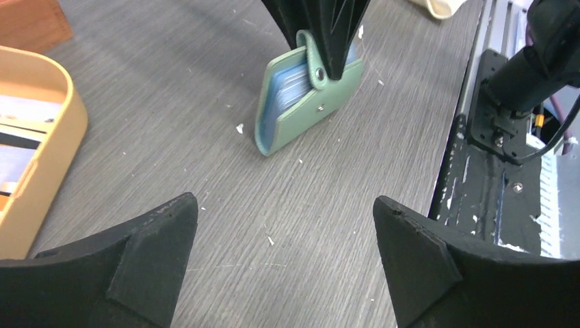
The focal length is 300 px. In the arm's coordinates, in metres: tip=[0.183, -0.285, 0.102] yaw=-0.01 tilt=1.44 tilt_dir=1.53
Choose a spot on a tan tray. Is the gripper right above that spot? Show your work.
Tan tray: pixel (35, 78)
Going straight down, the gripper lands at: (261, 251)
Gap right in the image ≈ -0.184 m
Gap up in the image ≈ 0.112 m
Image right, in the arm's axes = (cos(yaw), sin(yaw)) = (cos(-0.01), sin(-0.01)) = (1.000, -0.010)
Image up, in the arm's axes = (-sin(yaw), cos(yaw)) = (0.010, 1.000)
Move = gap right × image right + gap up × image up = -0.184 × (1.000, -0.010) + 0.112 × (0.010, 1.000) = (-0.183, 0.114) m
Target = tip + move = (0.183, -0.285) + (-0.183, 0.114) = (0.000, -0.171) m
Length of the move = √((-0.183)² + 0.114²) = 0.216 m
Lined up (within 0.02 m)? 0.216 ≥ 0.02, so no
